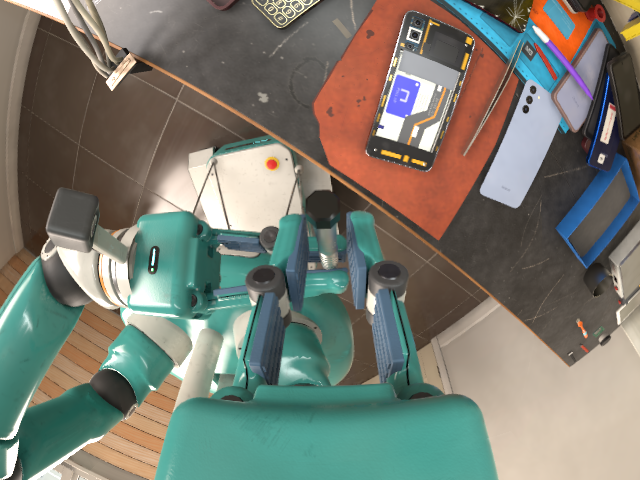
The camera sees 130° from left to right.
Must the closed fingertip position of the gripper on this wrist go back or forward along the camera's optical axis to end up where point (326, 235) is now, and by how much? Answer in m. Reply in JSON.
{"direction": "back", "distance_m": 0.028}

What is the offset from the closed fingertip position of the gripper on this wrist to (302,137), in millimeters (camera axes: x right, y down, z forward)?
(-22, -113, 149)

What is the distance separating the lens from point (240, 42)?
225 mm

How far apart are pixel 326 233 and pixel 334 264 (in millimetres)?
57

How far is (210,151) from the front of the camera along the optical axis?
927mm

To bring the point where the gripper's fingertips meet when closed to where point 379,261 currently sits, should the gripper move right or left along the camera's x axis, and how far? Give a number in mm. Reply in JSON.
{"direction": "right", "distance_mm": 20}

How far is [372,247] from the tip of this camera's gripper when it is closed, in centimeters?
2.8

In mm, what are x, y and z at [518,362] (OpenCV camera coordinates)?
(1043, 644, 1132)

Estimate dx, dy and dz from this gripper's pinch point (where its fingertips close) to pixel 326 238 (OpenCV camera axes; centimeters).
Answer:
(-0.1, -0.5, -2.5)

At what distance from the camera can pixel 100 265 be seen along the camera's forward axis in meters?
0.158

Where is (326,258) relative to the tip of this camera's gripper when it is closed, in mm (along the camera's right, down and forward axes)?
(0, 5, 6)

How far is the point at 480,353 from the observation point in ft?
4.506

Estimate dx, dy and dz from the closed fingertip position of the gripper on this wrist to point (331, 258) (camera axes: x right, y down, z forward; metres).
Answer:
(0.002, 0.005, 0.007)

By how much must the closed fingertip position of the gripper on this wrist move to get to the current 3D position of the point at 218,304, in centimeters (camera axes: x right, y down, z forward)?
(-6.9, 3.7, 3.6)

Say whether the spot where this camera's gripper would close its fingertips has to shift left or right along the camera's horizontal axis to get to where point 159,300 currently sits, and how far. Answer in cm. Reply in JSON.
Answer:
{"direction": "left", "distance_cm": 10.3}

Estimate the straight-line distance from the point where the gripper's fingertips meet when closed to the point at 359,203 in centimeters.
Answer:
106.5

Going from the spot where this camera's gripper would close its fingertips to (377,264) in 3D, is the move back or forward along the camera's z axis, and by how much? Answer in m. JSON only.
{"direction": "back", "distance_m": 0.031}

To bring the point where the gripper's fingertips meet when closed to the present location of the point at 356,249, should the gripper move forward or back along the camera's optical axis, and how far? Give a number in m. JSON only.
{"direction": "back", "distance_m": 0.021}
